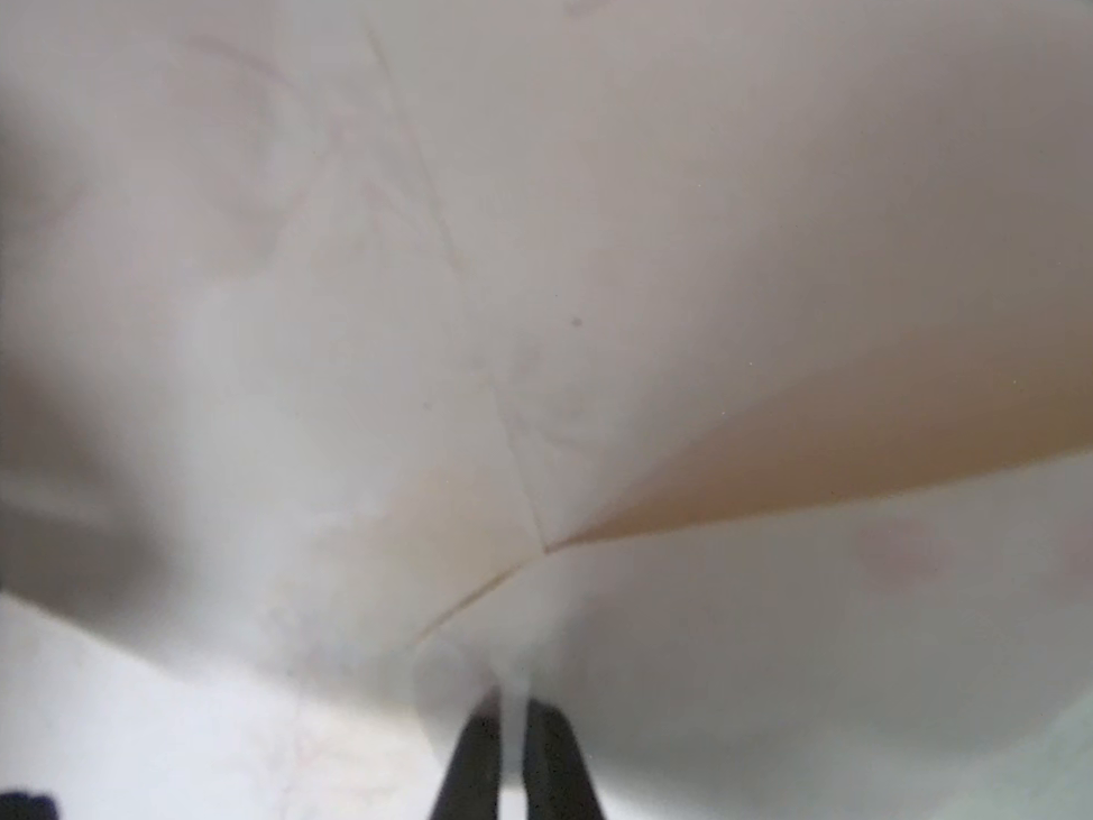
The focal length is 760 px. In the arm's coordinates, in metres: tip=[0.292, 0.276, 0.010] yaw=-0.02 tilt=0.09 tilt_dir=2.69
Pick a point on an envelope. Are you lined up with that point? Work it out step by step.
Envelope: at (544, 112)
Spot straight below the gripper: (506, 772)
Gap right in the picture ≈ 0.003 m
Gap up in the picture ≈ 0.075 m
Picture right, in the arm's axes = (cos(yaw), sin(yaw)) = (cos(-0.02), sin(-0.02)) = (1.000, -0.020)
Picture up, in the arm's axes = (-sin(yaw), cos(yaw)) = (0.020, 1.000)
Move = gap right × picture right + gap up × picture up = 0.003 × (1.000, -0.020) + 0.075 × (0.020, 1.000) = (0.005, 0.075) m
New position = tip + move = (0.292, 0.276) + (0.005, 0.075) = (0.297, 0.351) m
Length of the move = √(0.005² + 0.075²) = 0.075 m
Lined up (within 0.02 m)? 0.075 ≥ 0.02, so no
